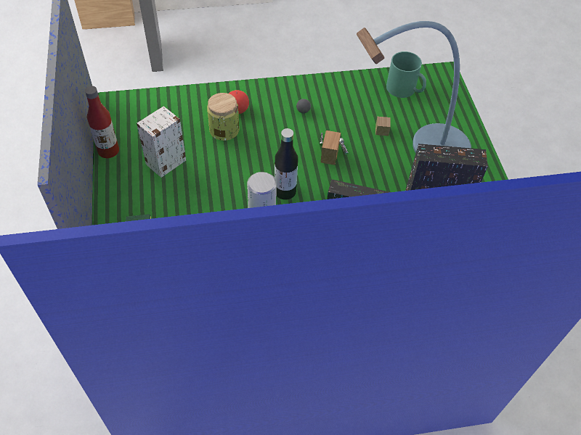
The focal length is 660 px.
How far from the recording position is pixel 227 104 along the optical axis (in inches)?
71.58

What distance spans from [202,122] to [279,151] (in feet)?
1.245

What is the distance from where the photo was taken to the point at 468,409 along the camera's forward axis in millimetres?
2021

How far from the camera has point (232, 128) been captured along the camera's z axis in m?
1.859

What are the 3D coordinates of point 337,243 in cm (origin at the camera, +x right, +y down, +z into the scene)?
(8.0, 4.4, 112.0)

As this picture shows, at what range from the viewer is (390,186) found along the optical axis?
181.2 centimetres

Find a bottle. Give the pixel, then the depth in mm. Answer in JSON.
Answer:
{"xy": [286, 167], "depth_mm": 1663}

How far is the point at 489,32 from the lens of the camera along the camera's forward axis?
3373mm

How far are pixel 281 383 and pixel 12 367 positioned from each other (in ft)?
3.732

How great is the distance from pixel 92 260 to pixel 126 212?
704 mm

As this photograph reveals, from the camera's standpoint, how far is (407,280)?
4.173 ft

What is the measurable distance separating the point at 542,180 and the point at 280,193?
0.808 m

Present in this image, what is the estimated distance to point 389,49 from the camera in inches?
128.76

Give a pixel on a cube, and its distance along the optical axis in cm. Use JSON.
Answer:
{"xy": [383, 126], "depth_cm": 189.3}

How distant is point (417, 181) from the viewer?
65.71 inches

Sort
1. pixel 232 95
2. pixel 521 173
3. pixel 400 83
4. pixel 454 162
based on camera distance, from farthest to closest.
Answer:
1. pixel 521 173
2. pixel 400 83
3. pixel 232 95
4. pixel 454 162

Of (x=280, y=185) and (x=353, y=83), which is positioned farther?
(x=353, y=83)

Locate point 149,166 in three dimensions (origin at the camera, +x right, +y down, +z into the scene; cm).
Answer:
(-39.1, -14.2, 182.0)

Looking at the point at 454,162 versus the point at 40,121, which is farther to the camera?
the point at 40,121
